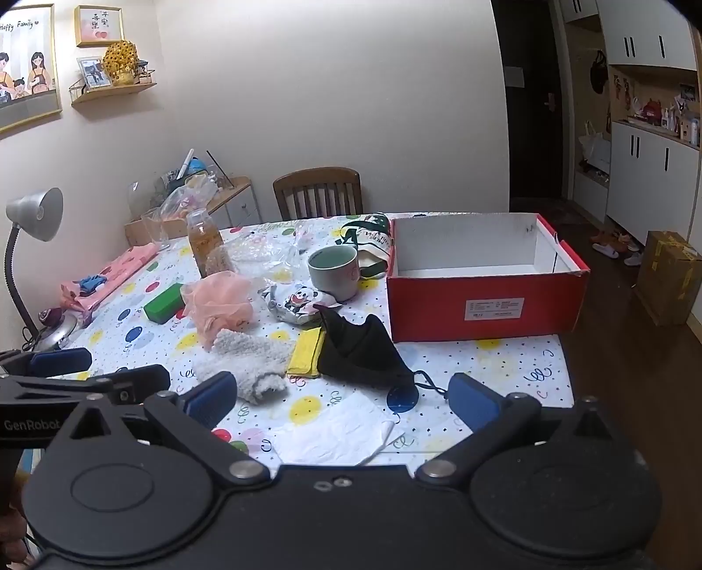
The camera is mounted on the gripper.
Q1. If I'm looking through this camera, how far away is the spot at pixel [82, 323]?
A1. about 2.2 ft

Q2. If I'm looking through this camera, how far away is the spot at pixel [161, 83]?
A2. about 4.0 ft

Q3. If I'm looking through this camera, how far away is the spot at pixel [222, 205]?
A3. about 4.3 ft

Q4. If I'm looking through this camera, how far away is the spot at pixel [283, 161]?
A4. about 4.9 ft

Q5. If I'm looking through this camera, how far away is the spot at pixel [96, 201]?
A5. about 3.1 ft

Q6. If I'm looking through this camera, how far away is the spot at pixel [360, 179]?
A6. about 4.9 ft

Q7. Range to the spot at pixel [445, 376]?
A7. about 1.3 ft

